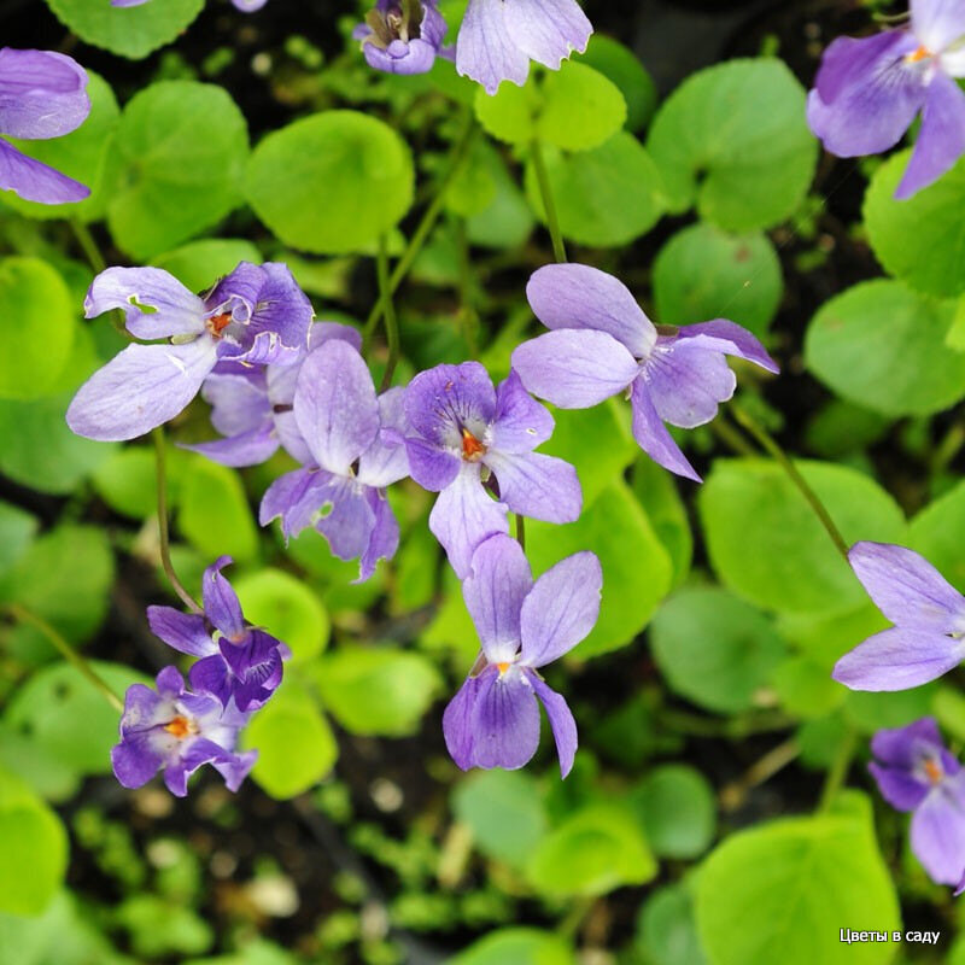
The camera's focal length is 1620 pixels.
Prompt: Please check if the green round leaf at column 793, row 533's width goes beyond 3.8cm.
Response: No

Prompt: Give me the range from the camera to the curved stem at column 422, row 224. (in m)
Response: 0.154m

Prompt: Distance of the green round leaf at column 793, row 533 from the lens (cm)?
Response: 16.5cm

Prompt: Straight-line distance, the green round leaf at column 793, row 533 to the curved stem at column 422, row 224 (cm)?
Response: 4.9cm

